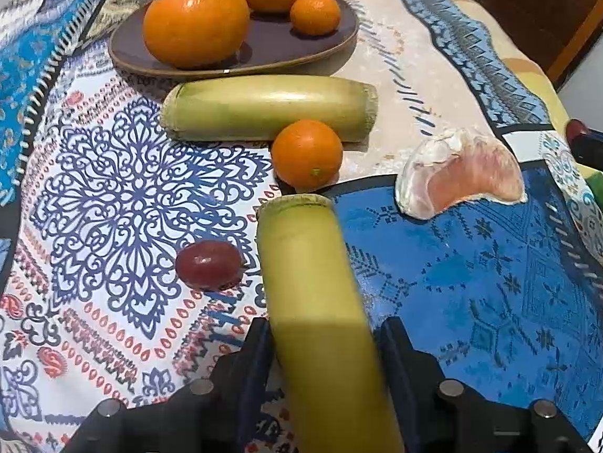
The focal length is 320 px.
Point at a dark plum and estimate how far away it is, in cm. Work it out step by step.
Pixel: (208, 263)
Edges: (210, 239), (210, 291)
Span in pixels = 291 − 239 = 52 px
Physical span ≈ 2.1 cm
Depth = focal length × physical span ÷ span in pixels = 320 × 2.1 ÷ 52 = 12.9 cm
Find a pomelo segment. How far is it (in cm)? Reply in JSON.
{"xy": [465, 179], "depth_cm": 17.3}
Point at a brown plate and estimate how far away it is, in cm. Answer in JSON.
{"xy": [333, 44], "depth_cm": 18.7}
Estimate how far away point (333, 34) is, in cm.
20.2
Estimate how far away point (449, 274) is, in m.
0.15
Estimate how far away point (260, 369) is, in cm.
8.7
